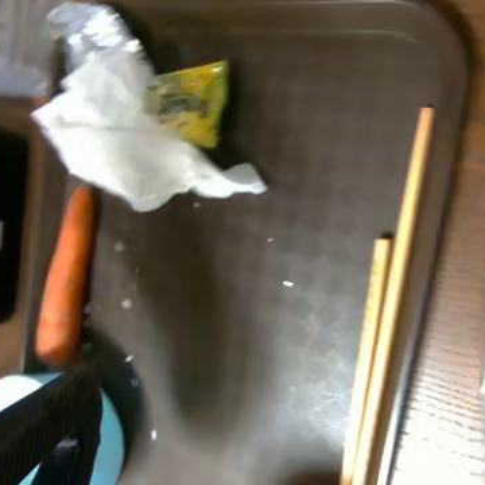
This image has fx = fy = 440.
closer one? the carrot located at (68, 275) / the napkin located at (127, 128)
the napkin

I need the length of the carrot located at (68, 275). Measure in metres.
0.136 metres

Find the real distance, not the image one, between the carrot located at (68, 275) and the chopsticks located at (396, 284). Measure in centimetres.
23.9 centimetres

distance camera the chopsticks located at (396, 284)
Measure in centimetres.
23.7 centimetres

